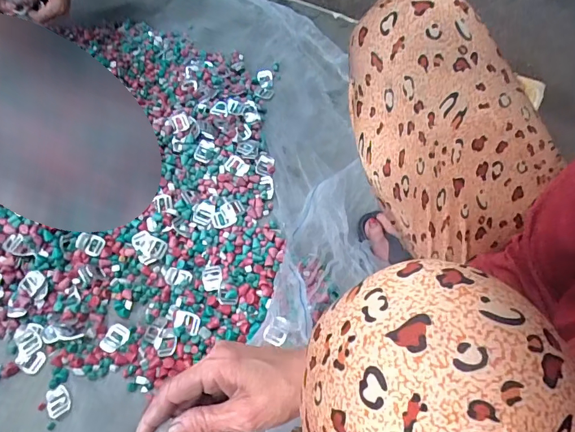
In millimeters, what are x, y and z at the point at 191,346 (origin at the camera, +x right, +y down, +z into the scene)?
(-130, 176, 568)

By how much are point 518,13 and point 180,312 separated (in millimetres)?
1206

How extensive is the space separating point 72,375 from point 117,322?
86 millimetres

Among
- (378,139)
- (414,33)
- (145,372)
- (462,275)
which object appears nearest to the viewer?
(462,275)

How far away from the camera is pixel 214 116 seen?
0.750 meters

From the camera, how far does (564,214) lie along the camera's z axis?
291 millimetres

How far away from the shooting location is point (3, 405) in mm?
549

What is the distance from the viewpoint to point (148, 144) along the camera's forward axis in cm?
68.7

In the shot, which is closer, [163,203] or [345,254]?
[345,254]

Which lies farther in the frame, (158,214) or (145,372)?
(158,214)

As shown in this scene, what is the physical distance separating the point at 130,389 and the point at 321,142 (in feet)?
1.652

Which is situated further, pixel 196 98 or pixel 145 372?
pixel 196 98

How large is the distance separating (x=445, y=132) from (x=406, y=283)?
192 millimetres

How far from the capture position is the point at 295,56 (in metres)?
0.859

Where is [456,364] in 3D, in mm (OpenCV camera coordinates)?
(59, 52, 146)

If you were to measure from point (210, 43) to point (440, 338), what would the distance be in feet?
2.881

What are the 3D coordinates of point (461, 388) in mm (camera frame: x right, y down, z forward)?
(60, 59, 144)

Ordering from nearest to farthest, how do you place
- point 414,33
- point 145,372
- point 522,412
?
point 522,412, point 414,33, point 145,372

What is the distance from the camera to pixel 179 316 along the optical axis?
588mm

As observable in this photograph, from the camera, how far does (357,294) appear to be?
18.6 cm

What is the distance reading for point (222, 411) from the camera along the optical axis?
277 millimetres

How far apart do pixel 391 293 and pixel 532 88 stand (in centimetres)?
89.1

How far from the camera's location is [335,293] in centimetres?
59.0
